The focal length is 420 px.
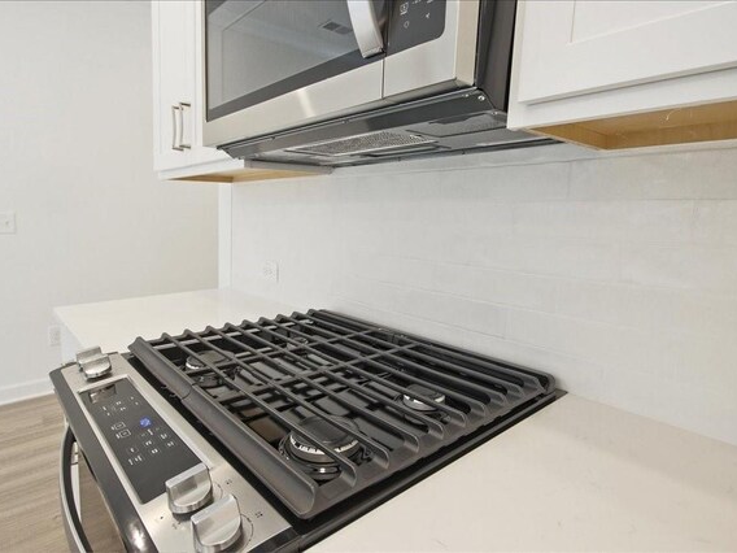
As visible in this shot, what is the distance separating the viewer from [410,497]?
1.58 ft

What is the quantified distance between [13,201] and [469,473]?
2.79 m

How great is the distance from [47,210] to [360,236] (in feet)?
7.24

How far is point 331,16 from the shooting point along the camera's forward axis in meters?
0.63

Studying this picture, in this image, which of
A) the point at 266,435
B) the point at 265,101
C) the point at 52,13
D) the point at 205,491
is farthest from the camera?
the point at 52,13

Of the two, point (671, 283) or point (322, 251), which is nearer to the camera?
point (671, 283)

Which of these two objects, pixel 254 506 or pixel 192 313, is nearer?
pixel 254 506

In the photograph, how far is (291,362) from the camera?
854 millimetres

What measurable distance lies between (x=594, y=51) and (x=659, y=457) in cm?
54

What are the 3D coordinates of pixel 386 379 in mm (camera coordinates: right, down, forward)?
(32, 191, 779)

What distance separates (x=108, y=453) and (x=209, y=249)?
2677mm

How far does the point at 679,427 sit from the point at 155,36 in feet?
5.74

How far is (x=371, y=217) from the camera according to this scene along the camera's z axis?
114cm

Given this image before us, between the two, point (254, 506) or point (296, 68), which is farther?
point (296, 68)

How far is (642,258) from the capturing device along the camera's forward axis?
0.69m

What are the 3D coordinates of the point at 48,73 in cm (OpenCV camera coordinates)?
(-177, -112, 232)

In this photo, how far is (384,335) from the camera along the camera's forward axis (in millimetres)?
1024

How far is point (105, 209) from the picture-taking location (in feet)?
8.46

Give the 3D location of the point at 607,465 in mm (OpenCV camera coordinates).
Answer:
(326, 257, 571)

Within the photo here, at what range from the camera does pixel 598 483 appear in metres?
0.53

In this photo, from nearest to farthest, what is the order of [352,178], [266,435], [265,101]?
[266,435]
[265,101]
[352,178]

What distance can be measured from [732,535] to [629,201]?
47 cm

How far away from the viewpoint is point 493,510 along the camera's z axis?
47cm
